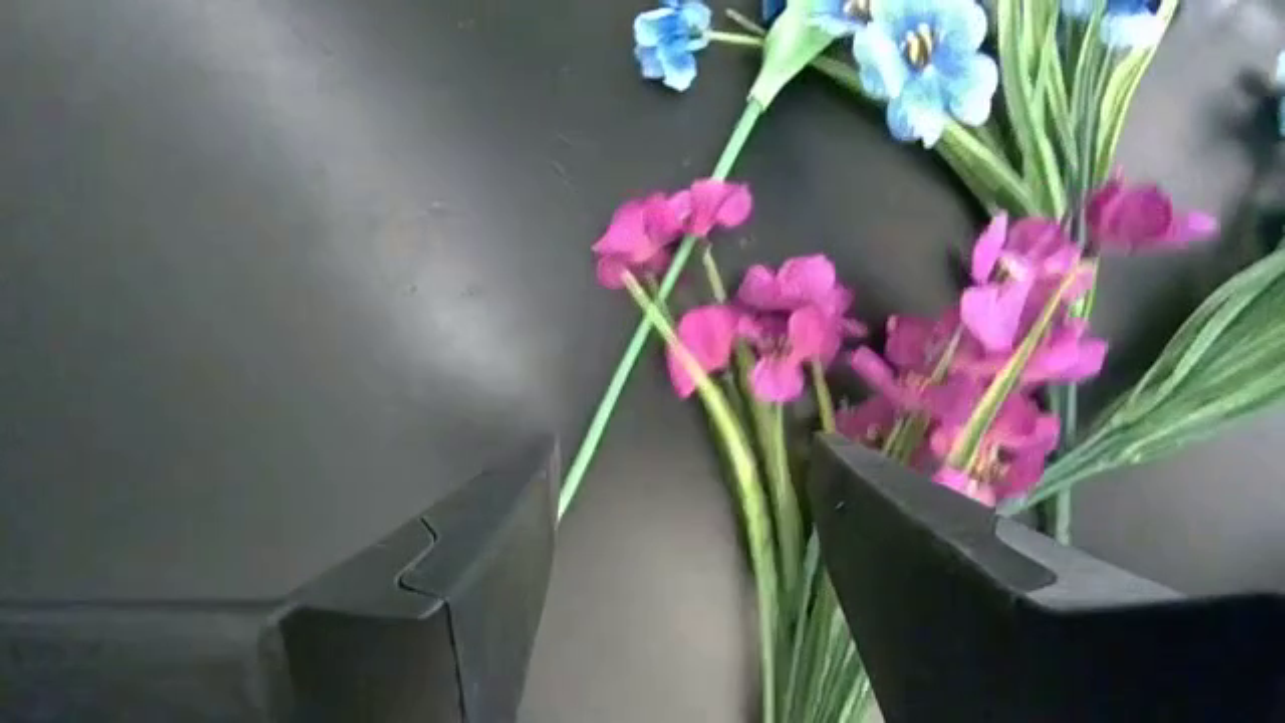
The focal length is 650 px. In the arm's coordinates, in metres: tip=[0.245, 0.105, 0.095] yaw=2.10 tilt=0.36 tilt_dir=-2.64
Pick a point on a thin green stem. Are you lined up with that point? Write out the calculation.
Thin green stem: pixel (583, 460)
Going straight down, the gripper lands at: (668, 411)
Offset right in the picture ≈ -0.028 m
Offset up in the picture ≈ -0.016 m
Picture right, in the arm's axes = (cos(yaw), sin(yaw)) = (cos(2.10), sin(2.10)) = (-0.505, 0.863)
Picture up, in the arm's axes = (-sin(yaw), cos(yaw)) = (-0.863, -0.505)
Move = offset right × picture right + offset up × picture up = -0.028 × (-0.505, 0.863) + (-0.016) × (-0.863, -0.505) = (0.028, -0.016) m
Target = tip + move = (0.245, 0.105) + (0.028, -0.016) = (0.273, 0.089) m
Length of the move = √(0.028² + (-0.016)²) = 0.032 m
Lined up (within 0.02 m)? 0.032 ≥ 0.02, so no
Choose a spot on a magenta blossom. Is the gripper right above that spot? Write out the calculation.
Magenta blossom: pixel (1135, 219)
Going straight down, the gripper lands at: (668, 411)
Offset right in the picture ≈ 0.151 m
Offset up in the picture ≈ 0.062 m
Picture right, in the arm's axes = (cos(yaw), sin(yaw)) = (cos(2.10), sin(2.10)) = (-0.505, 0.863)
Picture up, in the arm's axes = (-sin(yaw), cos(yaw)) = (-0.863, -0.505)
Move = offset right × picture right + offset up × picture up = 0.151 × (-0.505, 0.863) + 0.062 × (-0.863, -0.505) = (-0.130, 0.099) m
Target = tip + move = (0.245, 0.105) + (-0.130, 0.099) = (0.115, 0.204) m
Length of the move = √((-0.130)² + 0.099²) = 0.163 m
Lined up (within 0.02 m)? 0.163 ≥ 0.02, so no
